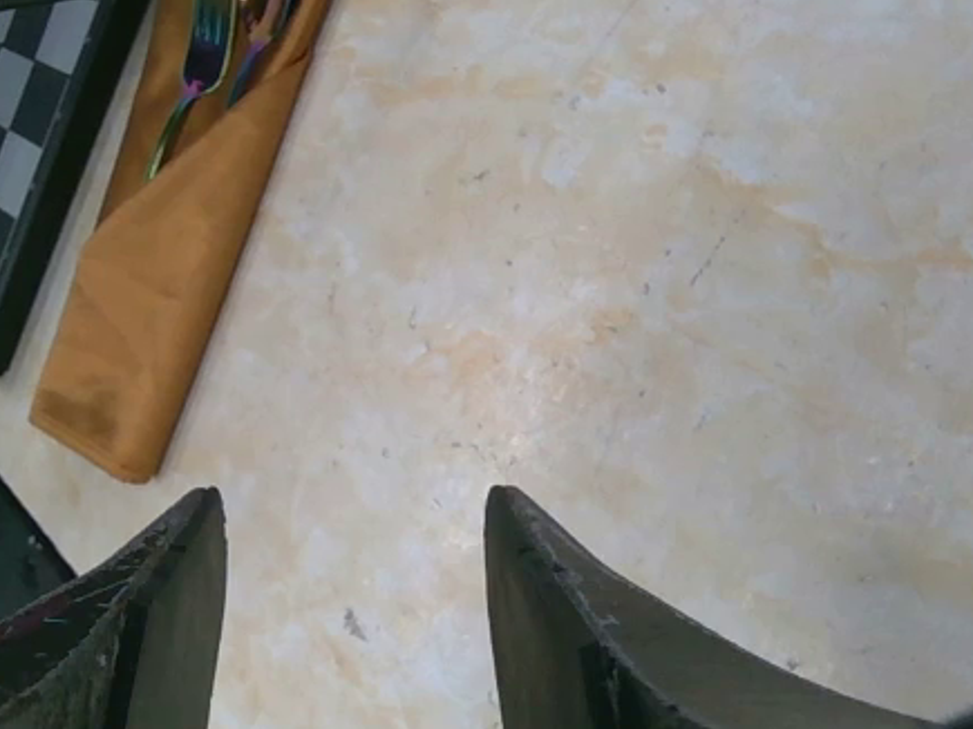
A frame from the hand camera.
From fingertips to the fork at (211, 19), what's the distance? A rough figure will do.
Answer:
Roughly 304 mm.
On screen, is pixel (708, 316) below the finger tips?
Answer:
No.
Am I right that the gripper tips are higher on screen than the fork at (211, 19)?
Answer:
No.
